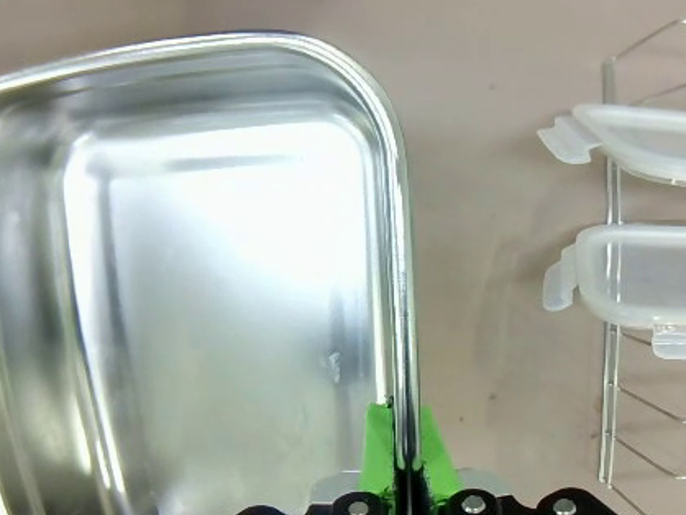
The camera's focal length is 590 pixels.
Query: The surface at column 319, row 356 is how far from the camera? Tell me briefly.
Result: Approximately 12.9 in.
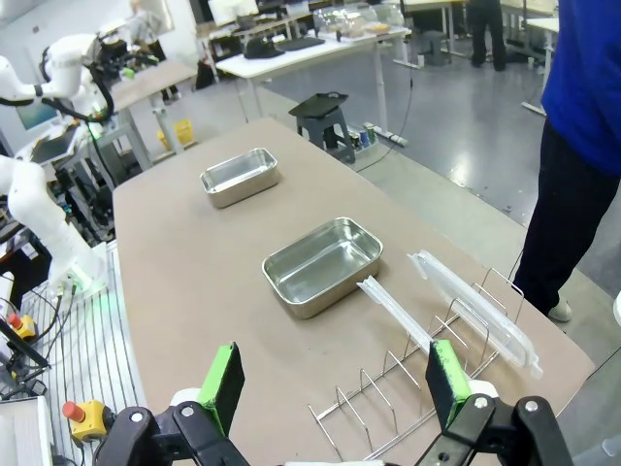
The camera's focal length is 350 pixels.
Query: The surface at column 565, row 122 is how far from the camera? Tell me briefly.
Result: Approximately 22.1 in.
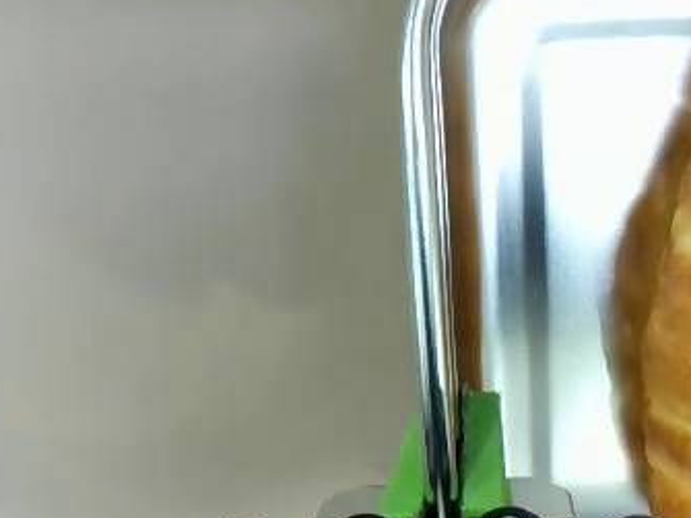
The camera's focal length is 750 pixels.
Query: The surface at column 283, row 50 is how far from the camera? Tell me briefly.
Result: Approximately 6.0 in.
